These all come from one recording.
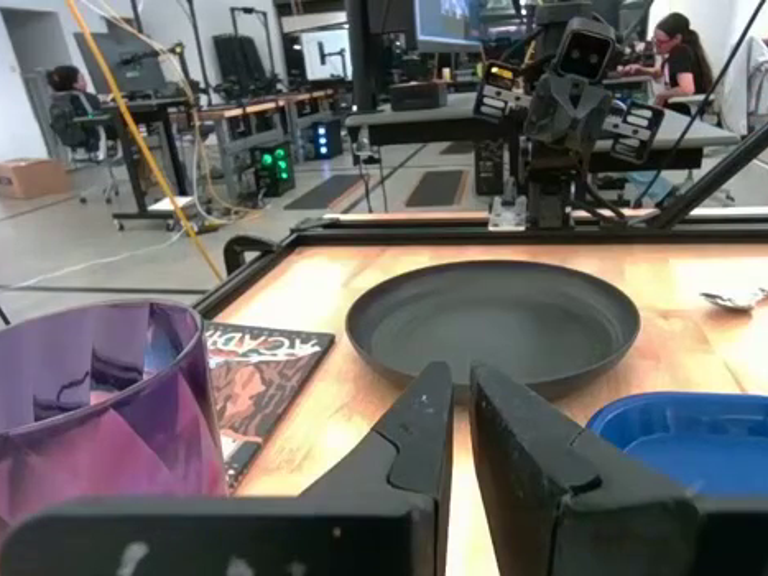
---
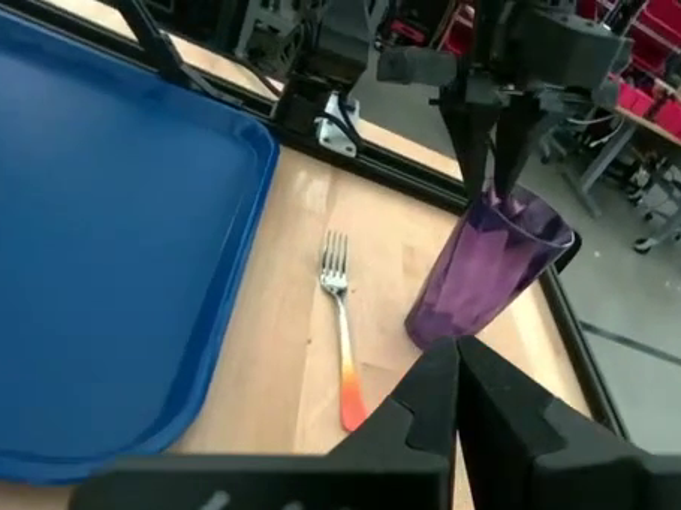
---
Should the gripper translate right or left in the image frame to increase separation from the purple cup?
Left.
